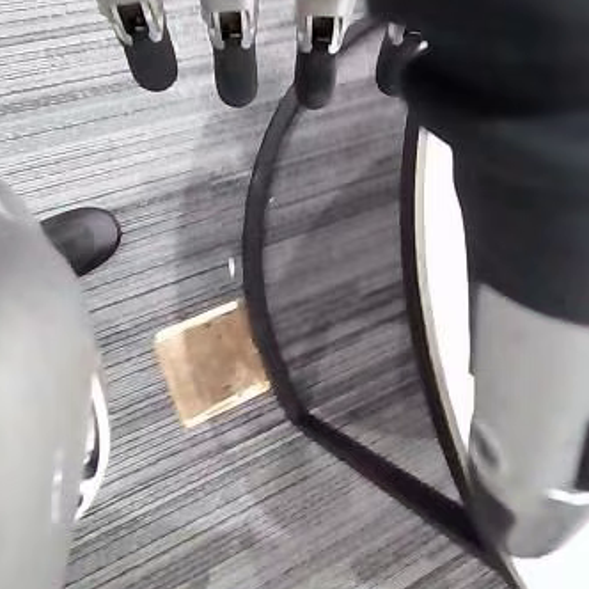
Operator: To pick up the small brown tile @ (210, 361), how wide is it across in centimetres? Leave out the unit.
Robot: 9.7
